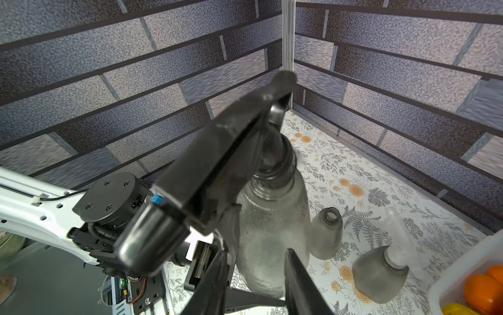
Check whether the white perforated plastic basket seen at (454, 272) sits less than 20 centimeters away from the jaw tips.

No.

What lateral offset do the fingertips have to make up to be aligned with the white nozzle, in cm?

The lateral offset of the white nozzle from the gripper fingertips is 23 centimeters to the right.

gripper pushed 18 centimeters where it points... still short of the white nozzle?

No.

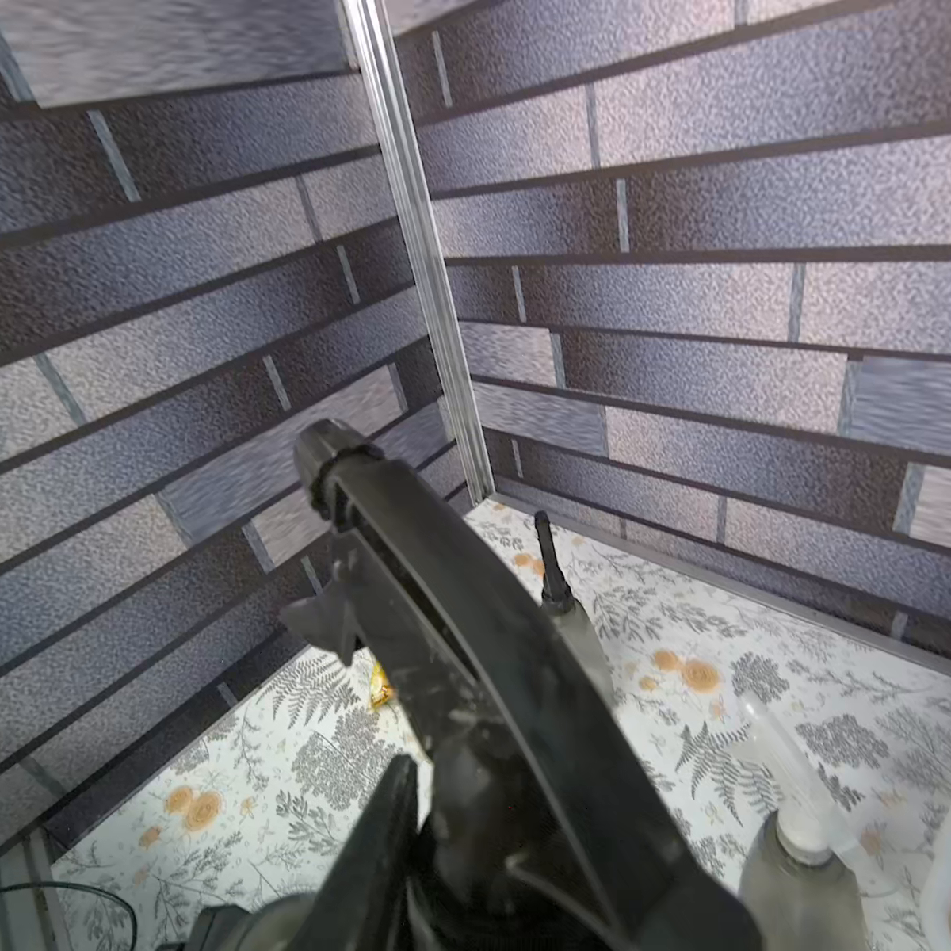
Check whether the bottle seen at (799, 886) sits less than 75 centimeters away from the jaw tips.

Yes.

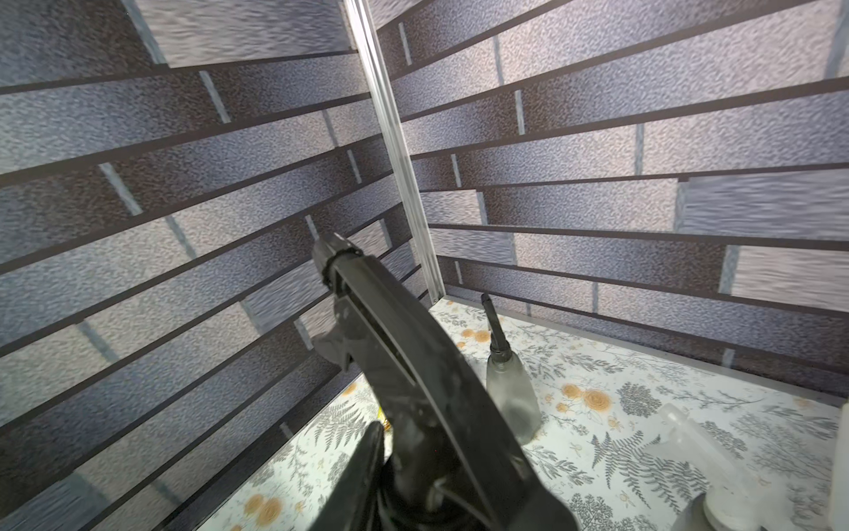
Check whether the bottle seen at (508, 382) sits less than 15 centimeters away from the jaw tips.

No.

